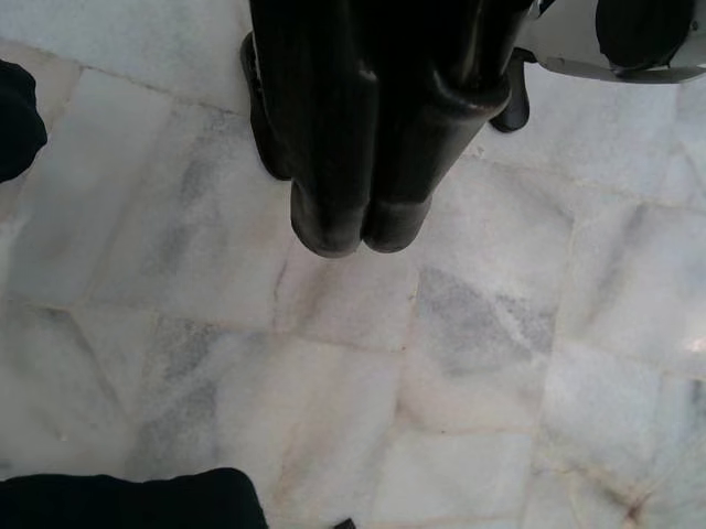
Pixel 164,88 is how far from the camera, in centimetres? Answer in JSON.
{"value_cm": 55.2}
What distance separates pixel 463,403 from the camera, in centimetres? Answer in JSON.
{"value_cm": 66.5}
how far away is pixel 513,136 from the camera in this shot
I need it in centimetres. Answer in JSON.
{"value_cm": 65.1}
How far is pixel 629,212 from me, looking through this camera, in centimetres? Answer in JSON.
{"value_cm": 70.2}
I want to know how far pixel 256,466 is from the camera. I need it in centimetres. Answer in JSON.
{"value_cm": 60.8}
